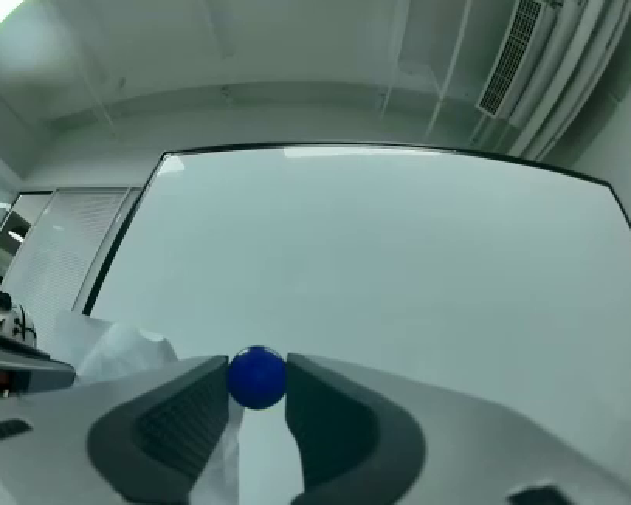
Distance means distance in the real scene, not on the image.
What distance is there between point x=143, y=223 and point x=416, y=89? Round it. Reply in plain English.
approx 218 cm

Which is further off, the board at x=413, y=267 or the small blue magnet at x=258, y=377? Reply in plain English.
The board is farther.

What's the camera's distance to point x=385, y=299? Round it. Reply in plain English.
Approximately 29 cm.

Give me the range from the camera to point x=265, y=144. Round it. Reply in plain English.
The camera is 42 cm from point x=265, y=144.

